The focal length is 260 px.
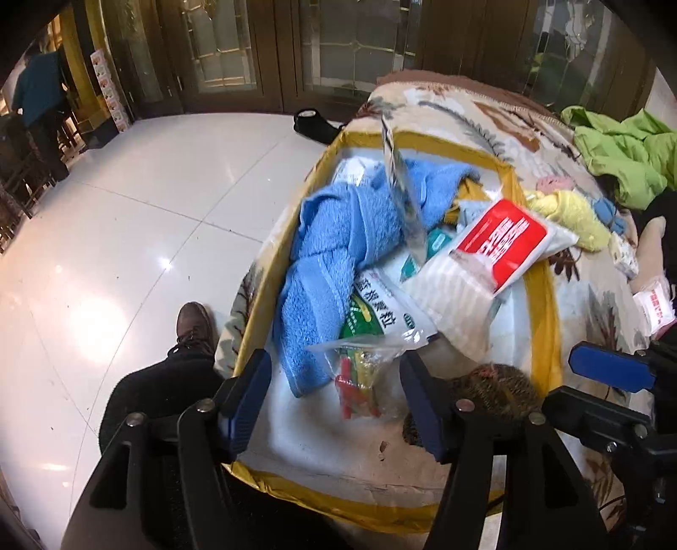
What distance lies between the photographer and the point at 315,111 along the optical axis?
0.916 metres

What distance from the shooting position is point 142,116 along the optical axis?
54.22 inches

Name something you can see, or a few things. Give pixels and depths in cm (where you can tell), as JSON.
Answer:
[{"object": "red-and-white packet", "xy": [499, 241], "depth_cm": 13.0}, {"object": "yellow-rimmed fabric bin", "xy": [537, 304], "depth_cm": 15.1}, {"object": "green garment", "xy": [622, 152]}, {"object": "shoe", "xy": [194, 325], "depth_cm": 51.0}, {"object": "blue towel", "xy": [330, 254], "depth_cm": 16.2}]

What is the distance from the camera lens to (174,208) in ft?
2.655

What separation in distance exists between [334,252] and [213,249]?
0.670 meters

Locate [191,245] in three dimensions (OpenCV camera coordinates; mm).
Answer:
(-457, -130, 723)

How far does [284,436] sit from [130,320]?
0.737 metres

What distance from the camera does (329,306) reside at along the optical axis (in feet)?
0.481

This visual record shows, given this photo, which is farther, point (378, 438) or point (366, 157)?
point (366, 157)

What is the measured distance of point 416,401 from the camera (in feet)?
0.304

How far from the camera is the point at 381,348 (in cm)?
12.9

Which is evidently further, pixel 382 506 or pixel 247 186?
pixel 247 186

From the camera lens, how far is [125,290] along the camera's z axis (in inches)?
25.22

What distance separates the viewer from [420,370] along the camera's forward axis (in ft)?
0.333

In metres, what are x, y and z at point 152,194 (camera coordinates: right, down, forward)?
(-0.789, -0.395, 0.865)

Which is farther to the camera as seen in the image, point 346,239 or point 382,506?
point 346,239

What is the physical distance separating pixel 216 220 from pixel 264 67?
898 mm

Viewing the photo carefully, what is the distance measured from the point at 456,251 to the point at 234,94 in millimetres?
1587
